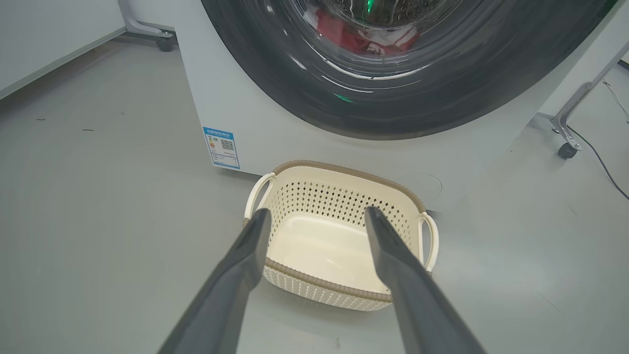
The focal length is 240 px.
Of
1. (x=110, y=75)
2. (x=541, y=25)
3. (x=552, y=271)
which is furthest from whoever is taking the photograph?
(x=110, y=75)

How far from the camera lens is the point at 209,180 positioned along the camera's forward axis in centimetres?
57.4

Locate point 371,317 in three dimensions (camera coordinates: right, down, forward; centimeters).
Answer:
(9.8, 22.6, 42.3)

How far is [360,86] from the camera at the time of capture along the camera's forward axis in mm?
344

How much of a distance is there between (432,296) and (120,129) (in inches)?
32.86

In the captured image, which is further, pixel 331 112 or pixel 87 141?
pixel 87 141

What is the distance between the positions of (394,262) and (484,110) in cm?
34.8

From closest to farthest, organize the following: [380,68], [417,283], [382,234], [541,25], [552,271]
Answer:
1. [417,283]
2. [382,234]
3. [541,25]
4. [380,68]
5. [552,271]

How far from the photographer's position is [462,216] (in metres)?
0.609

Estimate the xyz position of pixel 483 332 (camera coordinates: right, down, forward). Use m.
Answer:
(0.307, 0.262, 0.429)

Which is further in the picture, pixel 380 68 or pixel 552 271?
pixel 552 271

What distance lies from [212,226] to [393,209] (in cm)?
36.8

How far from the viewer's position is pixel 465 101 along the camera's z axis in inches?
12.55

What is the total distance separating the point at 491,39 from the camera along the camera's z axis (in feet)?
0.916

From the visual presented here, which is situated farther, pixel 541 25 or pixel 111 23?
pixel 111 23

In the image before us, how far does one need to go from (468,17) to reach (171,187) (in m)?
0.622

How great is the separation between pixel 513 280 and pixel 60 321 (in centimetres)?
84.3

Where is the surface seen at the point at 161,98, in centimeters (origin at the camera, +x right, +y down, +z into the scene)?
(-49.7, -29.3, 75.7)

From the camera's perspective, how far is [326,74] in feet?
1.117

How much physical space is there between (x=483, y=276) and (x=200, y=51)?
68.6cm

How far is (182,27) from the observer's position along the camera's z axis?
346 mm

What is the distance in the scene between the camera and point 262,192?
1.710 feet

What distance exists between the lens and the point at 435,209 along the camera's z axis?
0.560 metres
